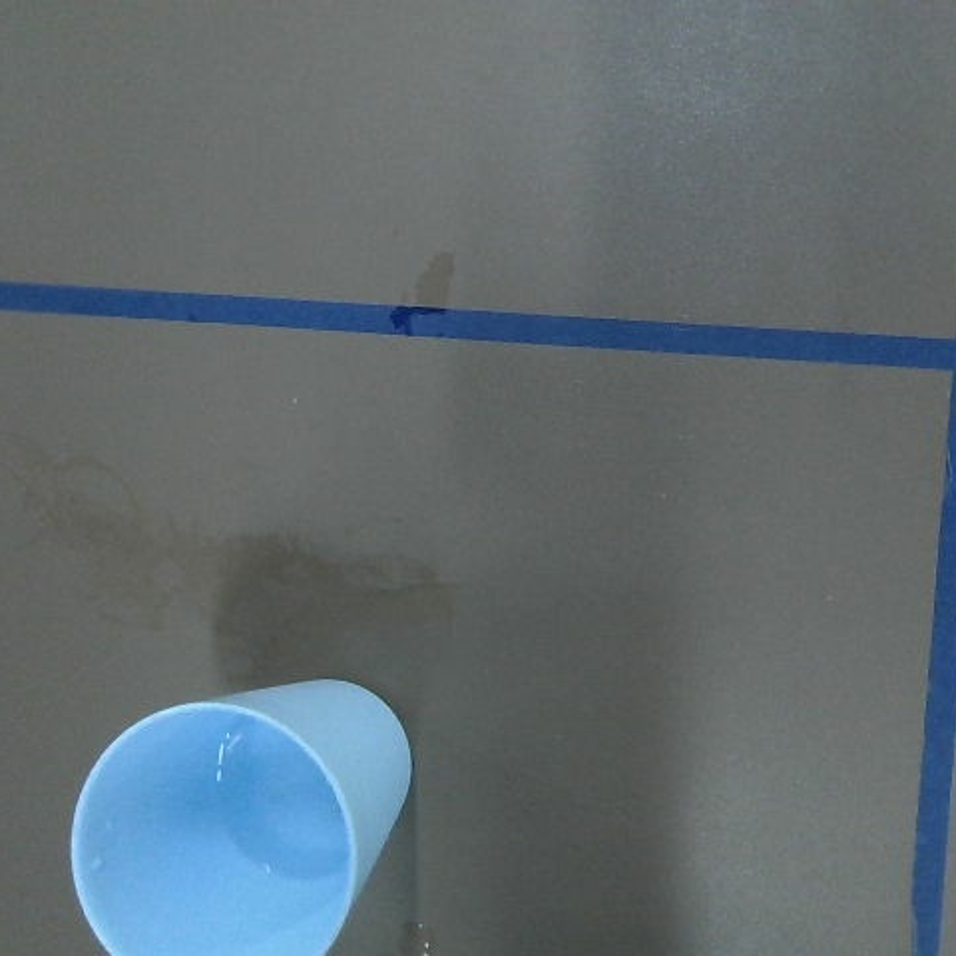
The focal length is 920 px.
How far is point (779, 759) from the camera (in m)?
0.302
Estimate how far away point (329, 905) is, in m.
0.271
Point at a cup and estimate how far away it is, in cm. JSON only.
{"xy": [234, 817], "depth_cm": 30.0}
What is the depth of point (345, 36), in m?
0.315
